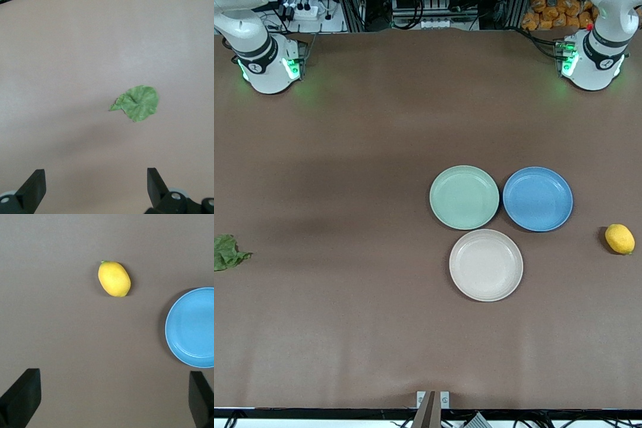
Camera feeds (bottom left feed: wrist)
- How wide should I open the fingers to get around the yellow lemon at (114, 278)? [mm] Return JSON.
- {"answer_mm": 71}
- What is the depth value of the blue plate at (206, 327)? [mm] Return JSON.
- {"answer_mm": 621}
